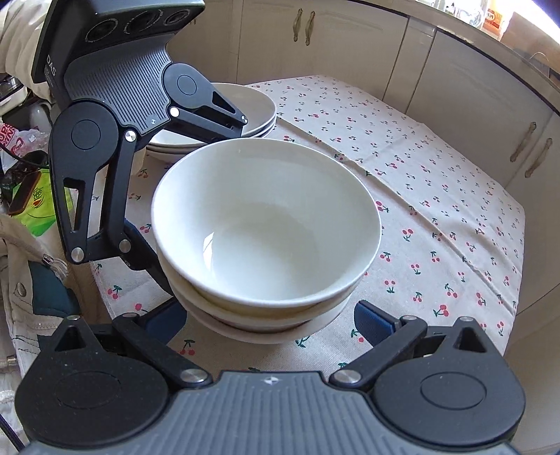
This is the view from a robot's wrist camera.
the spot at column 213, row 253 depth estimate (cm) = 13.9
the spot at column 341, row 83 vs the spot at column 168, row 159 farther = spot at column 341, row 83
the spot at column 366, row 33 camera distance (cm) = 55.8
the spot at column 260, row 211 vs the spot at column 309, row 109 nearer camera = spot at column 260, row 211
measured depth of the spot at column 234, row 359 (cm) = 15.2
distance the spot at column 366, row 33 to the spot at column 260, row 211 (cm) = 77.9
